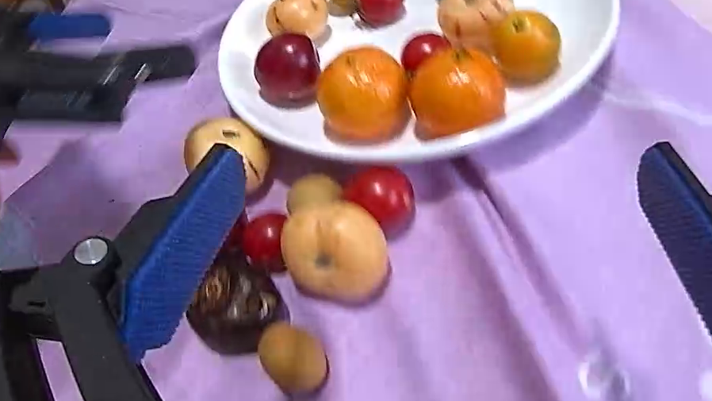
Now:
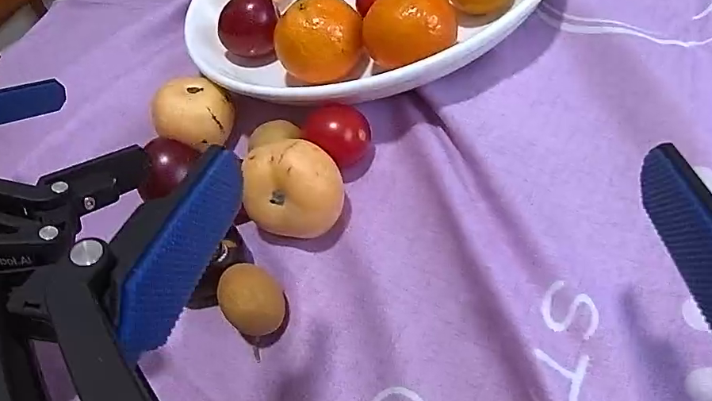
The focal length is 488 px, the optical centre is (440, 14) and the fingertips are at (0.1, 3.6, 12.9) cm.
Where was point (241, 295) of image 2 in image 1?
[281, 352]
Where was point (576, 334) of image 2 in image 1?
[609, 400]
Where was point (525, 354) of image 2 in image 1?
out of view
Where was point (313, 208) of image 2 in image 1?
[356, 271]
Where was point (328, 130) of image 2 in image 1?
[372, 192]
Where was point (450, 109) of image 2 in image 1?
[496, 178]
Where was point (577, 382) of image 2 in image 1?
out of view
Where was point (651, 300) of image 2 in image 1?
[677, 371]
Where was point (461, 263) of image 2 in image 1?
[502, 329]
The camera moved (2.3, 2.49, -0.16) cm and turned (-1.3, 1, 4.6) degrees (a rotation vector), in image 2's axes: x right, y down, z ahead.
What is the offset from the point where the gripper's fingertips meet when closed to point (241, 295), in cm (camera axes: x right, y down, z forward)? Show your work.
Same point in image 1: (281, 352)
Lens distortion: too large to triangulate
Depth by eye ≈ 14.4 cm
Right of the camera ≈ -7.2 cm
Down from the camera ≈ 10.1 cm
From the fingertips = (right, down, depth) - fingertips = (-7.2, 10.1, 14.4) - (0.1, 3.6, 12.9) = (-7.3, 6.5, 1.5) cm
Is that point where the fingertips would close? no
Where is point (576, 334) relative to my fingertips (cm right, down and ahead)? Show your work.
Same point in image 1: (609, 400)
Lens distortion: too large to triangulate
Depth by eye ≈ 13.1 cm
Right of the camera ≈ 4.5 cm
Down from the camera ≈ 10.5 cm
From the fingertips = (right, down, depth) - fingertips = (4.5, 10.5, 13.1) - (0.1, 3.6, 12.9) = (4.4, 6.9, 0.2) cm
Is that point where the fingertips would close? no
